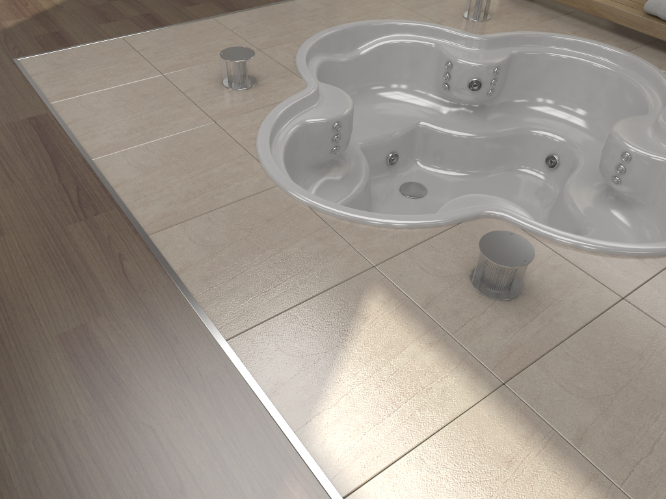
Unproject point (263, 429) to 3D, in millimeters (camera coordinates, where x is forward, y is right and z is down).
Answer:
(1291, -155, 404)

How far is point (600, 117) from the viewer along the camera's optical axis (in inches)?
119

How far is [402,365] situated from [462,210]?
2.14 feet

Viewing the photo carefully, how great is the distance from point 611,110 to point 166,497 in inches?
110

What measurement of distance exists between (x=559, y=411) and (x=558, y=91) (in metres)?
2.27

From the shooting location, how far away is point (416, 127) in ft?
10.3

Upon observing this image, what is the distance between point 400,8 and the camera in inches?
129

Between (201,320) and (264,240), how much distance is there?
0.35 metres

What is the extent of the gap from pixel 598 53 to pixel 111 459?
2.90m

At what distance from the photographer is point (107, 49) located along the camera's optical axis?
2.76 meters

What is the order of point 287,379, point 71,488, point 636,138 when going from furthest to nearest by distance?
point 636,138 → point 287,379 → point 71,488

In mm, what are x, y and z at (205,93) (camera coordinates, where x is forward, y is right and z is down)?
(2460, -545, -667)

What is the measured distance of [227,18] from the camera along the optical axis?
10.2 feet

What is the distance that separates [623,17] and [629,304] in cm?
204

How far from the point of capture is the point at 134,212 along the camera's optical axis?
1.85 m

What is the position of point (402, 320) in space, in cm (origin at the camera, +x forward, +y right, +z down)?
(154, 19, 19)

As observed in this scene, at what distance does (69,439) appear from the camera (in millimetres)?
1260

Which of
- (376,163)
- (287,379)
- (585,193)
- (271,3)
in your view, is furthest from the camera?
(271,3)

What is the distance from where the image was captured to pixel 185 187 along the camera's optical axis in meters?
1.96

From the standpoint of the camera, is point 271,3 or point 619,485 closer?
point 619,485

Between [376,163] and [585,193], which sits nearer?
[585,193]

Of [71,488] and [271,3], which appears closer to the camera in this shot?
[71,488]

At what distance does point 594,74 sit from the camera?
117 inches
